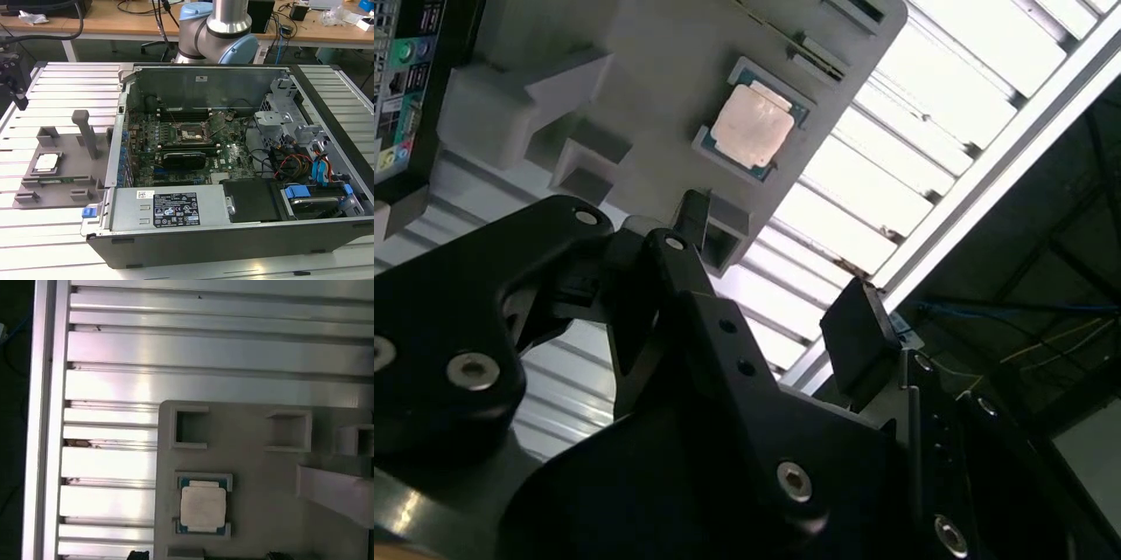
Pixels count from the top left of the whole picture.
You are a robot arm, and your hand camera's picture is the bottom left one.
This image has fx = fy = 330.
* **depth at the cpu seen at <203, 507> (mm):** 312
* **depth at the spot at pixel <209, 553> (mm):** 324
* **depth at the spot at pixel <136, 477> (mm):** 335
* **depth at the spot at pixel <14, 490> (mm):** 1143
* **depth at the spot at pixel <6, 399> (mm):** 1158
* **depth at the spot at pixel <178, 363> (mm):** 342
